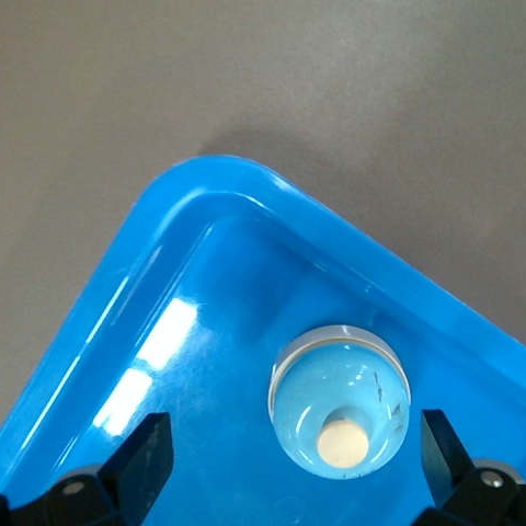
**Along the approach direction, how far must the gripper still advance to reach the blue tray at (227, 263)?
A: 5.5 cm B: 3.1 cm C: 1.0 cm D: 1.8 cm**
B: 3.1 cm

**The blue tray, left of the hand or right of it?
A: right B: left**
B: left

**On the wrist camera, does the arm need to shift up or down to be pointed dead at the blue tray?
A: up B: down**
A: up

